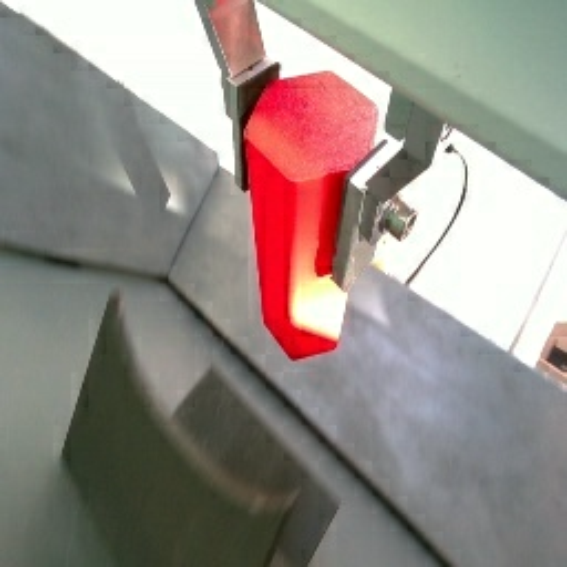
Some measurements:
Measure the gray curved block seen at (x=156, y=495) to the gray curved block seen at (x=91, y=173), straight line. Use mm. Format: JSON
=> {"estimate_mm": 346}
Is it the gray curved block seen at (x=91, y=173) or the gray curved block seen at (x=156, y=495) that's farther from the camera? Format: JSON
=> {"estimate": "gray curved block seen at (x=91, y=173)"}
